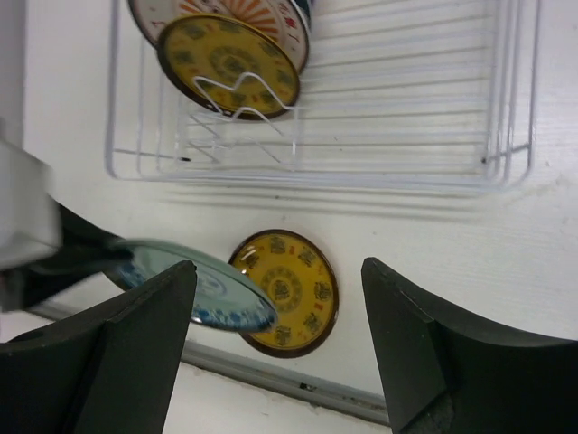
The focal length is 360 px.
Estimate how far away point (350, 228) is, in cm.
39.3
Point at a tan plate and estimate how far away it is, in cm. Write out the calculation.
Pixel: (209, 45)
Opposite edges: (161, 33), (295, 100)
Size in pixels = √((295 − 161)² + (100 − 33)²) = 150 px
Physical size ≈ 14.5 cm
Depth = focal length × physical size / size in pixels = 360 × 14.5 / 150 = 34.8 cm
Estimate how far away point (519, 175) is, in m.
0.33
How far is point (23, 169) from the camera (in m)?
0.13
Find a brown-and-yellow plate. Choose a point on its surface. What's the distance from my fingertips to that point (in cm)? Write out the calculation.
Where the fingertips would meet: at (278, 265), depth ≈ 14.9 cm
Brown-and-yellow plate: at (282, 261), depth ≈ 41.1 cm
Forward = object depth − fingertip depth = 41.1 − 14.9 = 26.2 cm
Right of the fingertips ≈ -0.5 cm
Down from the fingertips ≈ 2.9 cm
Straight-line distance = √(forward² + right² + down²) = √(26.2² + (-0.5)² + 2.9²) = 26.4 cm
